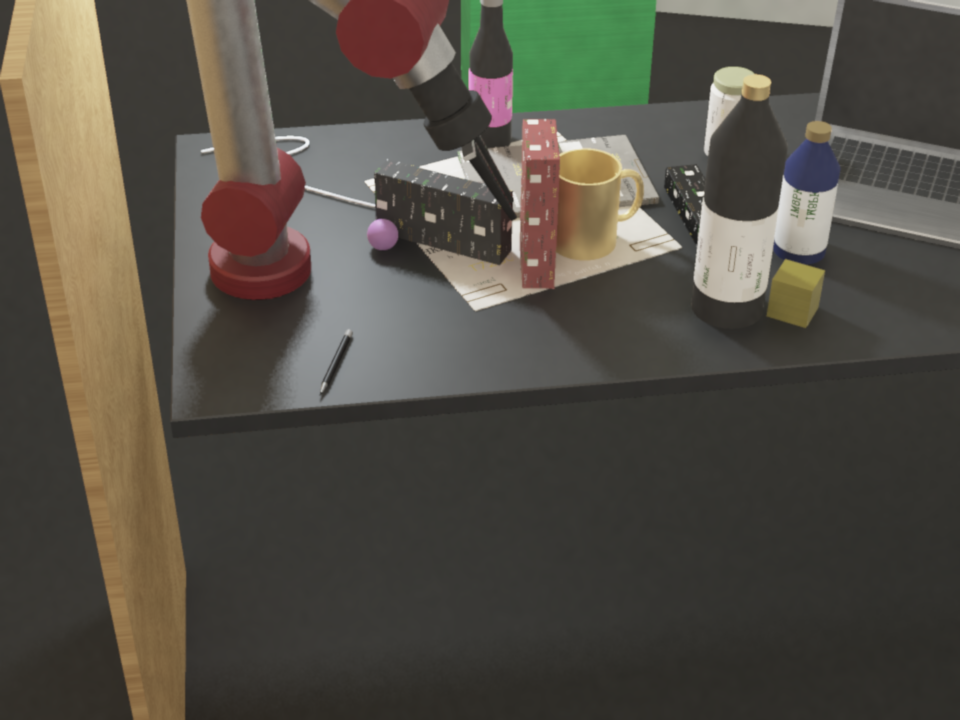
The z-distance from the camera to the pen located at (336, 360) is 180 centimetres.
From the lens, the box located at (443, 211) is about 195 centimetres away.
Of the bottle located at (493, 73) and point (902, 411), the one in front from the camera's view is the bottle located at (493, 73).
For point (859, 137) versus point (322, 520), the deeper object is point (322, 520).
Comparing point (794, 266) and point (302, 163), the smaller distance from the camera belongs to point (794, 266).
